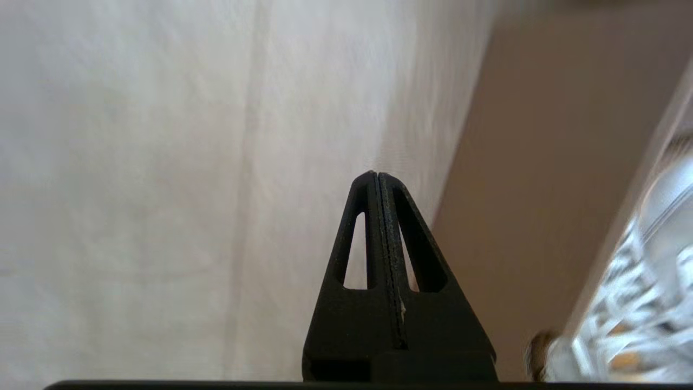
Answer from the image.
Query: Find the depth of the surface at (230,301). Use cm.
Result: Approximately 25.9 centimetres
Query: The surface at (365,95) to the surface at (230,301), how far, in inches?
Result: Approximately 6.9 inches
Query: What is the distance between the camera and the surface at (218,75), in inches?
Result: Approximately 8.1 inches
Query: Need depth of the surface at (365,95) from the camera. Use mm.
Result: Approximately 233 millimetres
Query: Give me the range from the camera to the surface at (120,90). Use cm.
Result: Approximately 19.6 centimetres
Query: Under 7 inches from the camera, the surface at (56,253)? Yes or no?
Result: No
